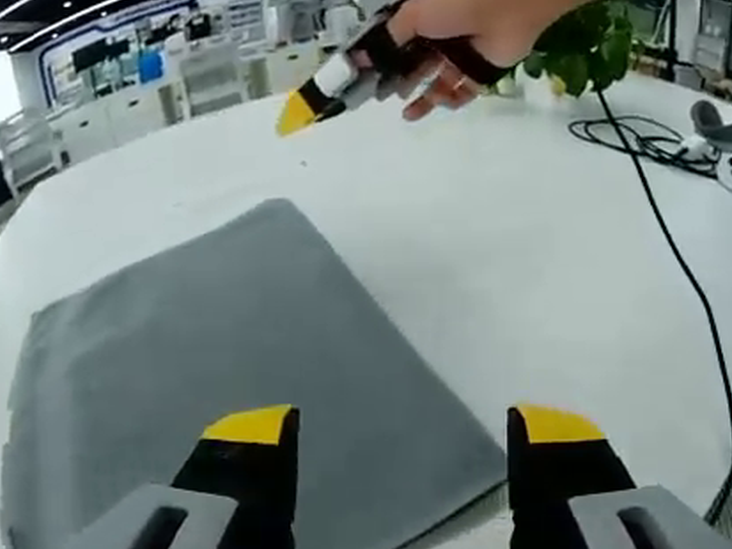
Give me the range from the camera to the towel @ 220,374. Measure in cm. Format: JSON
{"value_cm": 25.4}
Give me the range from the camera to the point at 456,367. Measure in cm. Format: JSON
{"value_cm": 24.0}
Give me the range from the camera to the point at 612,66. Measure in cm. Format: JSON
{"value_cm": 49.6}
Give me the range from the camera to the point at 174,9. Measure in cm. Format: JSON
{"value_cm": 452.1}
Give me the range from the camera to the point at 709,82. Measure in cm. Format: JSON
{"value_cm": 347.7}
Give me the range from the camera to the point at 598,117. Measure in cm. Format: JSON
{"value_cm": 63.8}
